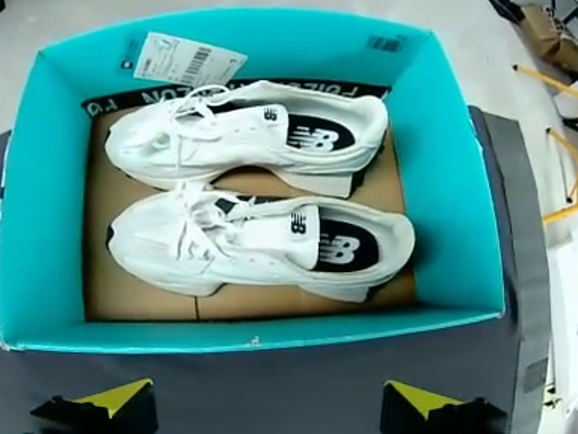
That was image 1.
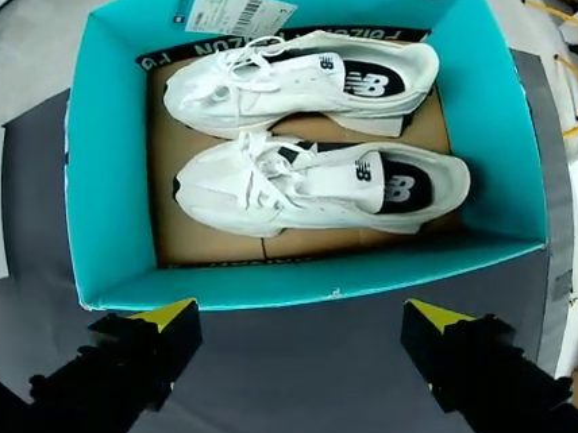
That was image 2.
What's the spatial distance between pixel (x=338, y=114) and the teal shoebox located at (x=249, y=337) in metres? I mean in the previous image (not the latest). ~0.238 m
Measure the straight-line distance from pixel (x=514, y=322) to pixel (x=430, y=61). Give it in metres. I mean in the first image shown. The distance is about 0.372 m.
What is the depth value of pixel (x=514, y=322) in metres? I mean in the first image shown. Its depth is about 0.367 m.
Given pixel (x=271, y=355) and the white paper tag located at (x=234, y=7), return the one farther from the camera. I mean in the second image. Pixel (x=271, y=355) is more distant.
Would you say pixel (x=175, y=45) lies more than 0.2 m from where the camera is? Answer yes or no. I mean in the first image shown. yes
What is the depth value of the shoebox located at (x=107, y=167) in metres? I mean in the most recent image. About 0.239 m from the camera.
